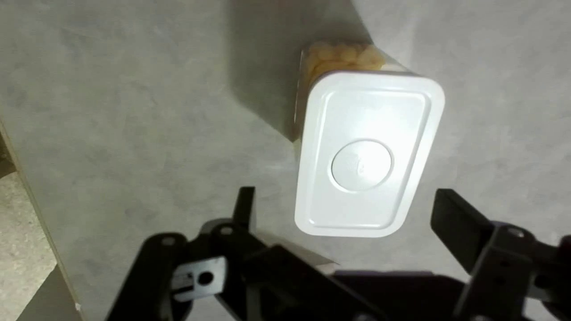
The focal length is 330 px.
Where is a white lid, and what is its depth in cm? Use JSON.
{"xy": [373, 113], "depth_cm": 25.0}
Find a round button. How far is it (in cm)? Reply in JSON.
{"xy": [362, 161], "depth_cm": 27.2}
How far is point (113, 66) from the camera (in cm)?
39.1
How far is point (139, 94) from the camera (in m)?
0.411
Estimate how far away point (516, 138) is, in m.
0.455
